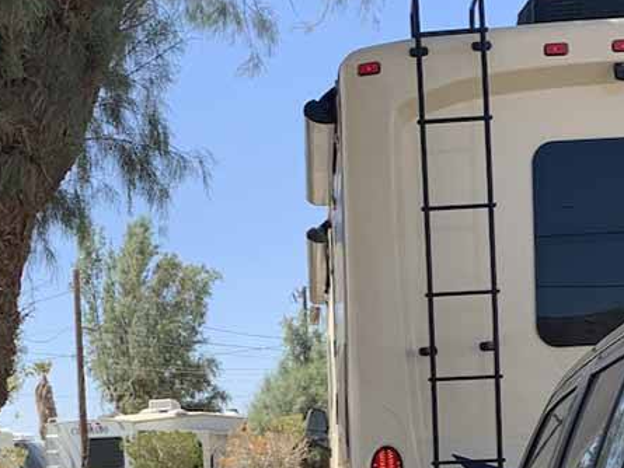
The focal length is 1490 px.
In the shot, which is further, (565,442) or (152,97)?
(152,97)

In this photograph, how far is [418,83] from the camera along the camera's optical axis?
254 inches

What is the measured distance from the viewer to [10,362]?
21.1 ft

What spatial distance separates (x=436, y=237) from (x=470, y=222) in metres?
0.16

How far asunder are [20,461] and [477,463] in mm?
11066

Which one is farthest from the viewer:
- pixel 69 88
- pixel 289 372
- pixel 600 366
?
pixel 289 372

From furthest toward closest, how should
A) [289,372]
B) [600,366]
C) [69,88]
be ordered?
[289,372], [69,88], [600,366]

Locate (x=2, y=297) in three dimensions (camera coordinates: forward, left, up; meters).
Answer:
(6.39, 1.34, -0.27)

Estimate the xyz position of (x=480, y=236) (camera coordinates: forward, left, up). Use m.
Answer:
(6.52, -0.73, -0.01)

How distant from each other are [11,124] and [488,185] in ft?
6.64

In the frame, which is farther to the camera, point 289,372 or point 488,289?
point 289,372

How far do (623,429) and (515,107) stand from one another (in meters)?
3.91

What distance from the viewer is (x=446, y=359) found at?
256 inches

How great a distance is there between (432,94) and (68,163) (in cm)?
163

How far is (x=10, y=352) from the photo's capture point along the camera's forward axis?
646 centimetres

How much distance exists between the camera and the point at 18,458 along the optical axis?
16.2 m

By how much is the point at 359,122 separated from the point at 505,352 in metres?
1.19

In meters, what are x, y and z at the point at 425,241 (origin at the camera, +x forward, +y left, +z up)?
(6.45, -0.49, -0.03)

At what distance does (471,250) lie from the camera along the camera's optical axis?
21.4ft

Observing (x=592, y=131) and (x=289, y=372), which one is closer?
(x=592, y=131)

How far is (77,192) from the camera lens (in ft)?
23.8

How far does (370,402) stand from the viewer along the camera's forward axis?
6.50 m

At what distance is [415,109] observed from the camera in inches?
259
